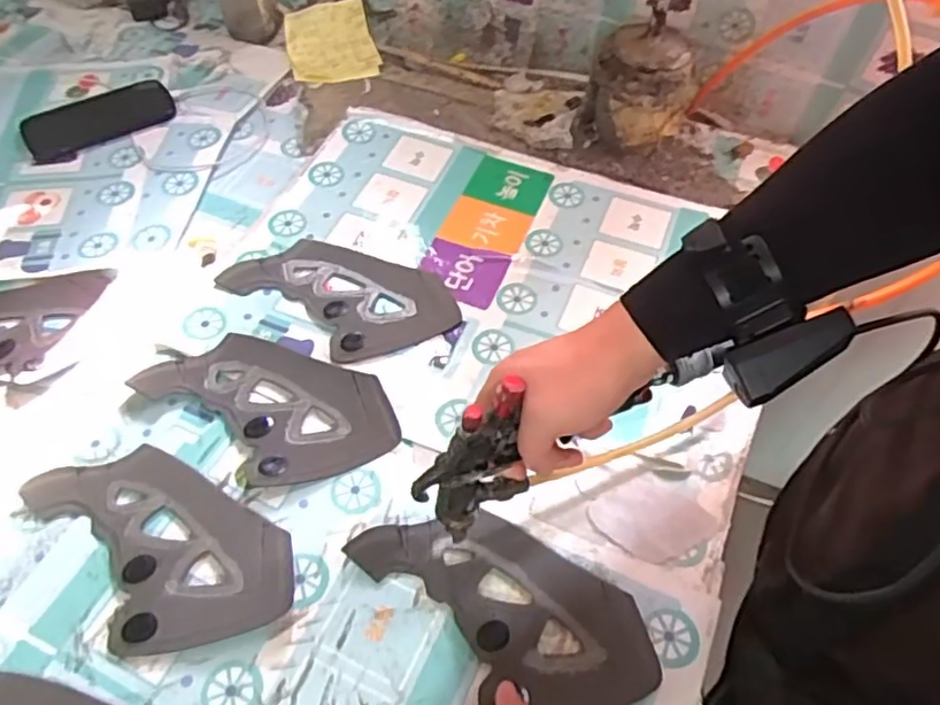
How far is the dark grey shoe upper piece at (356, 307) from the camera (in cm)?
66.6
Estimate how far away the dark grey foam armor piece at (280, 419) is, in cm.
59.0
